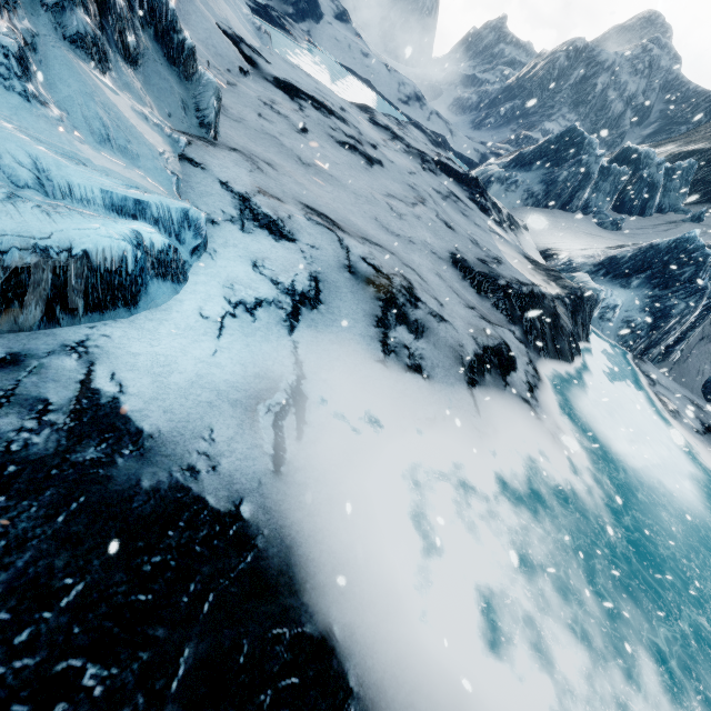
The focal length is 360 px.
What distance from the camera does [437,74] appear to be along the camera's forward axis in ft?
259

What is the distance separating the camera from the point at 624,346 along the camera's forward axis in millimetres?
18688

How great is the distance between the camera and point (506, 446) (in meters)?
6.20

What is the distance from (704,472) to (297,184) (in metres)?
16.0

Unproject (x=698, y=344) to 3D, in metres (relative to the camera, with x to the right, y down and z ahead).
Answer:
(19.93, -0.61, 20.67)

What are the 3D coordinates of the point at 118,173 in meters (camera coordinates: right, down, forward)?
(-2.88, -2.21, 4.32)

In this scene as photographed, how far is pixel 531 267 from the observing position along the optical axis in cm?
1616

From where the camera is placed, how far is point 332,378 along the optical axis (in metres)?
4.83

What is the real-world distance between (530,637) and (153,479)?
14.6 ft

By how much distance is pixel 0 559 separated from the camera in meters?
1.73

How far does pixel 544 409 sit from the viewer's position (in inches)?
310

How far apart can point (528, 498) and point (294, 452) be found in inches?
165

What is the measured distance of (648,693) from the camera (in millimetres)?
4527

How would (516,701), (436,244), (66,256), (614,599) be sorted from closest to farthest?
(66,256) < (516,701) < (614,599) < (436,244)

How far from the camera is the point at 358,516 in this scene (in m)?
3.74

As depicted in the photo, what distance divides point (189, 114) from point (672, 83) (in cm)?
9537

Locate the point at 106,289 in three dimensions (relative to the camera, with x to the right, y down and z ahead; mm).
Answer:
(-2281, -605, 3252)

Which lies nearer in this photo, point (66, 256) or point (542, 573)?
point (66, 256)

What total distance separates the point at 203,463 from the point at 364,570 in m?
1.82

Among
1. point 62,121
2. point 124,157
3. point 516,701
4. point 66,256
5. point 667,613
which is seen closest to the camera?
point 66,256

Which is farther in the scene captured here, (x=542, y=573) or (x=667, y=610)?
(x=667, y=610)

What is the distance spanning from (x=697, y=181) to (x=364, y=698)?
4735 cm

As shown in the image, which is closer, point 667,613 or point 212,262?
point 212,262
